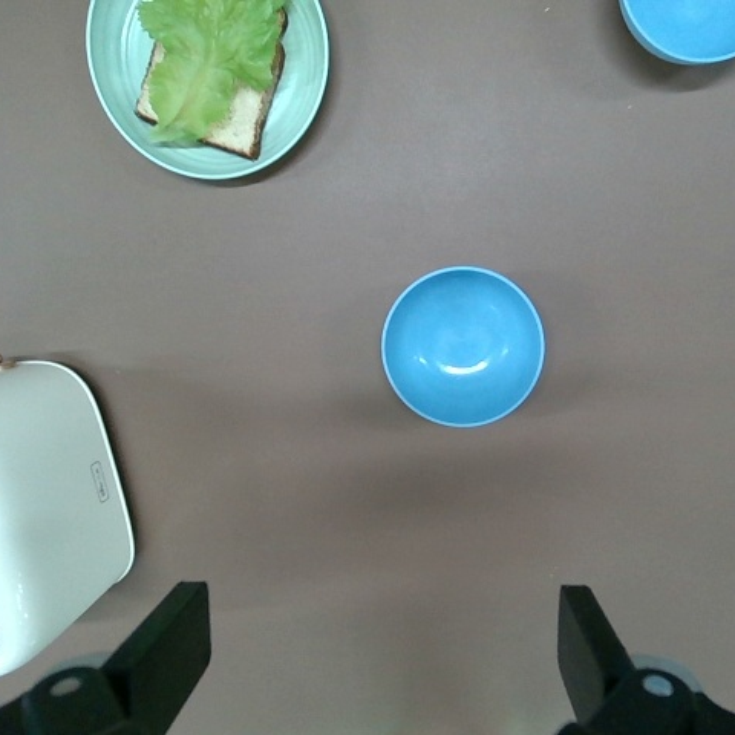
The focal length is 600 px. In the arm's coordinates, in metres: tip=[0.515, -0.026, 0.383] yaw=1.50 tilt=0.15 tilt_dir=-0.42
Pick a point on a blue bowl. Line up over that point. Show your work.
Blue bowl: pixel (461, 336)
Spot straight below the gripper: (433, 350)
Gap right in the picture ≈ 0.025 m
Gap up in the picture ≈ 0.012 m
Picture right, in the arm's axes = (cos(yaw), sin(yaw)) = (cos(1.50), sin(1.50)) = (0.071, 0.997)
Picture up, in the arm's axes = (-sin(yaw), cos(yaw)) = (-0.997, 0.071)
Move = gap right × picture right + gap up × picture up = 0.025 × (0.071, 0.997) + 0.012 × (-0.997, 0.071) = (-0.010, 0.026) m
Target = tip + move = (0.515, -0.026) + (-0.010, 0.026) = (0.505, 0.000) m
Distance to move = √((-0.010)² + 0.026²) = 0.028 m
Lined up to begin with (within 0.02 m)? 0.028 ≥ 0.02, so no
